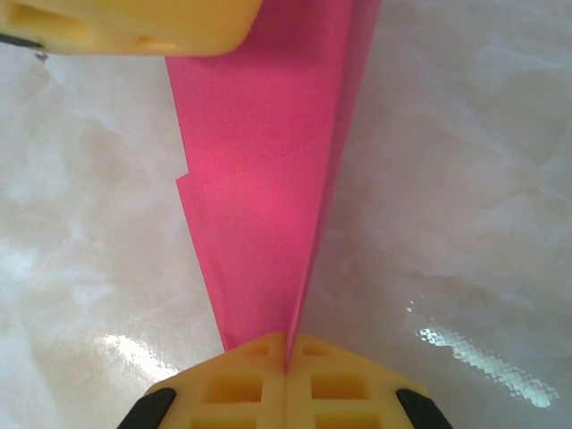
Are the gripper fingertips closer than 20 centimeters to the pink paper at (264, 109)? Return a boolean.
true
